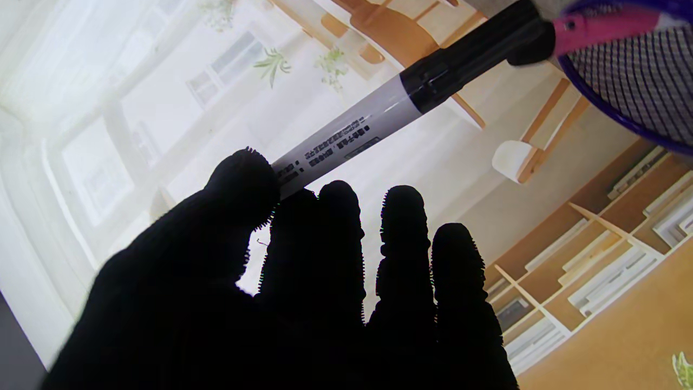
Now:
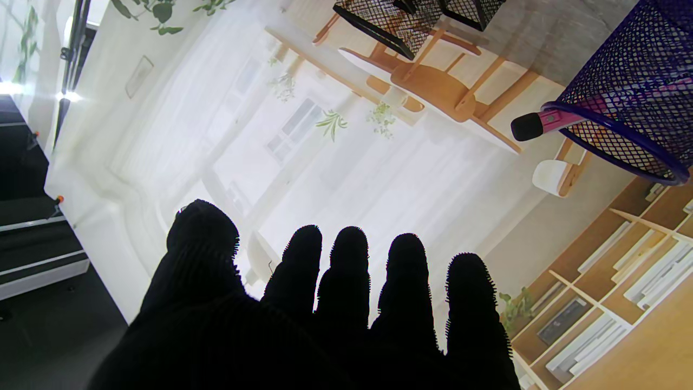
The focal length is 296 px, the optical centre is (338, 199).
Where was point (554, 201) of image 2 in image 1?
[511, 188]
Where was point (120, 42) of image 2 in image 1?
out of view
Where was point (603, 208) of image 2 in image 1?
[562, 202]
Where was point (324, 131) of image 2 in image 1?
[261, 74]
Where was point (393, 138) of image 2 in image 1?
[343, 92]
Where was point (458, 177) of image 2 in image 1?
[412, 148]
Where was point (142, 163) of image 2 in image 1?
[28, 87]
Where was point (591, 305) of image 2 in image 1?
[533, 307]
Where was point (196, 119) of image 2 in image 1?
[104, 39]
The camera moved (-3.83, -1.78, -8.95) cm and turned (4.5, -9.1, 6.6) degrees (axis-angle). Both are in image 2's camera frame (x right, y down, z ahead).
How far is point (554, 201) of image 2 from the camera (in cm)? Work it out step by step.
Match in image 1: (511, 188)
Lens distortion: small
Corrected for the turn = (511, 188) rotated by (-4.5, 9.1, -6.6) degrees = (579, 186)
Shift in x = 579 - 554 = 25 px
Pixels from centre = 579 - 338 = 241 px
Depth = (focal length * move right - pixels from centre * move ahead) / shift = (296 * (-3.83) - 241 * (-8.95)) / 25 = (-1133.68 - (-2156.95)) / 25 = 1023.27 / 25 = 40.9 cm
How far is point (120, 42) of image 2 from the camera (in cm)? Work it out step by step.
Match in image 1: out of view, so can't triangulate
Depth ≈ 94.8 cm
